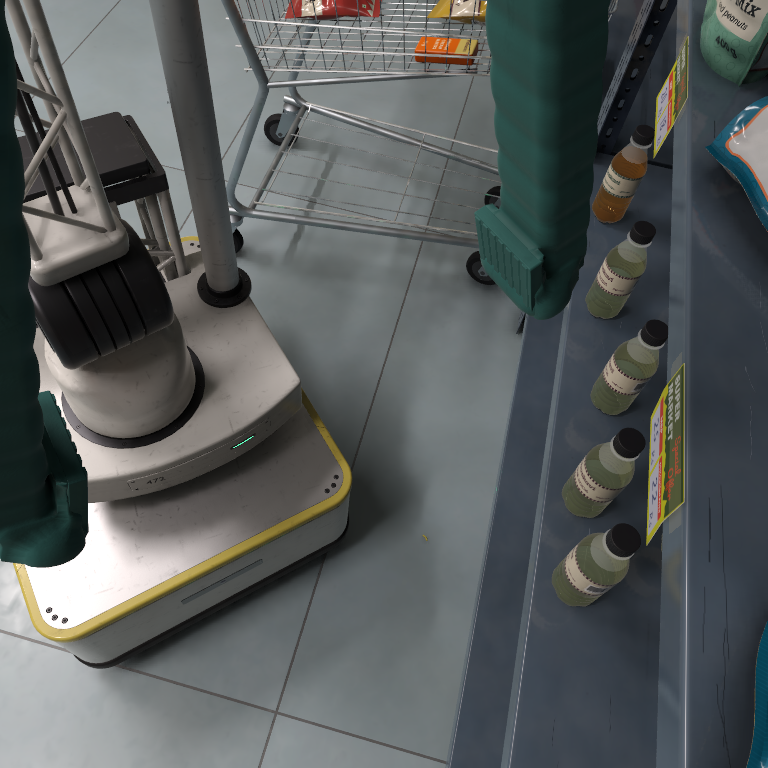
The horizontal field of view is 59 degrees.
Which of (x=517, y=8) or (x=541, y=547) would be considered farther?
(x=541, y=547)

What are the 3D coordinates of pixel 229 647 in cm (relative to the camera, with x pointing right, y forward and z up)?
(-27.9, 122.3, -47.6)

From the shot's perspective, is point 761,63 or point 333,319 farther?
point 333,319

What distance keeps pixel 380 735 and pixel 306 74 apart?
1.883 meters

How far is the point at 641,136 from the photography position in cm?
100.3

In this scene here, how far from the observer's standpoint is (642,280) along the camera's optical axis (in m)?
1.078

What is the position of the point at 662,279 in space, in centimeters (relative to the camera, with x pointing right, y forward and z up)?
(44.5, 108.3, 16.7)

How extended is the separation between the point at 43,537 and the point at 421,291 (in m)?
1.533

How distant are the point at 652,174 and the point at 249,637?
1.112m

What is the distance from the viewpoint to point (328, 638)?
1.245m

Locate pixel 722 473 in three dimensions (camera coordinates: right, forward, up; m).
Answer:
(0.223, 0.445, -0.059)

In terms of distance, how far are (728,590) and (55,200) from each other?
2.368 ft

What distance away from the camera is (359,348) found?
1.599m

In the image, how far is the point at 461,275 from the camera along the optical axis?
1748 mm

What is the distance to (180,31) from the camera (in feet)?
2.442

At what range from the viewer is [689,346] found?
1.643ft

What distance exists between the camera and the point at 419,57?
1.252 meters

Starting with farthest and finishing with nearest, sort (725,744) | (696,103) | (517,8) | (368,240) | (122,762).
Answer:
(368,240)
(122,762)
(696,103)
(725,744)
(517,8)

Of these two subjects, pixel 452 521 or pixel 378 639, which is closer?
pixel 378 639

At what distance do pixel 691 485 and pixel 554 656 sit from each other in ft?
1.312

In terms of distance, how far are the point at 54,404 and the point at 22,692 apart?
3.893ft

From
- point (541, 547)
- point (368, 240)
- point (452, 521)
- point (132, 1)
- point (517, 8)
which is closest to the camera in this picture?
point (517, 8)

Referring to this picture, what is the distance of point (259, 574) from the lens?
3.831 feet
